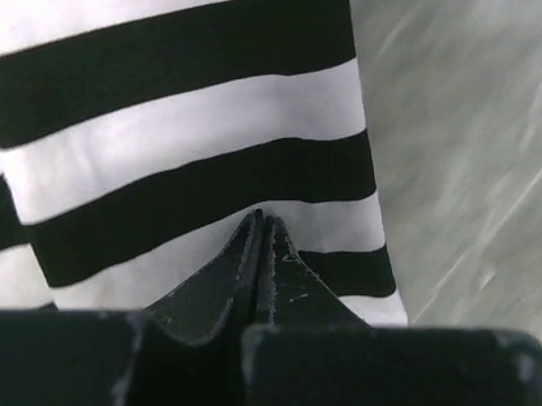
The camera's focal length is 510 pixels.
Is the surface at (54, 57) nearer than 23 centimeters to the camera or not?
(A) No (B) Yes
(B) Yes
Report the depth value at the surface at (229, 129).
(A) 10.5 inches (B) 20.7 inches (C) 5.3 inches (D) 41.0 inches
(C) 5.3 inches
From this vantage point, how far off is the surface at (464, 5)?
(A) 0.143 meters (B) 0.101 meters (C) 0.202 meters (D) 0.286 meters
(A) 0.143 meters
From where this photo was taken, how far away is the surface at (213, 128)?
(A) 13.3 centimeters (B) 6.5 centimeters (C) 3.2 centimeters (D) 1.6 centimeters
(A) 13.3 centimeters
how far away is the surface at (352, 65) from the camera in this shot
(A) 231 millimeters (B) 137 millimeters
(B) 137 millimeters
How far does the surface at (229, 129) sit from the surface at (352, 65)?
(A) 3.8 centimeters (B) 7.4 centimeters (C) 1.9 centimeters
(A) 3.8 centimeters
